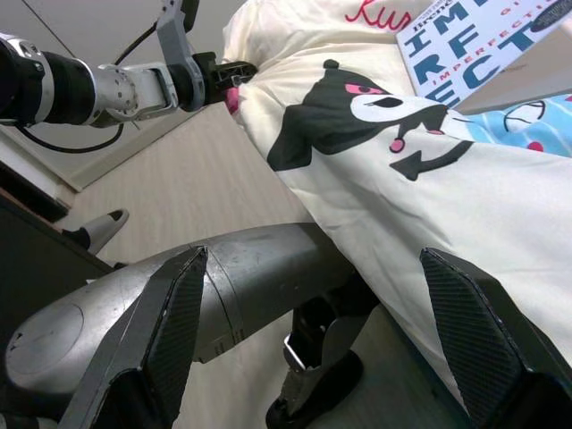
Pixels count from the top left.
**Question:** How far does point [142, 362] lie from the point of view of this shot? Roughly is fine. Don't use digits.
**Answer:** seven centimetres

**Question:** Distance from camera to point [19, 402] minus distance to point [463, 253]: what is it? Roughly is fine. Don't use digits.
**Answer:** eight centimetres

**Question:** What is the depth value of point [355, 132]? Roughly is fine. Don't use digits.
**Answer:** twenty-five centimetres

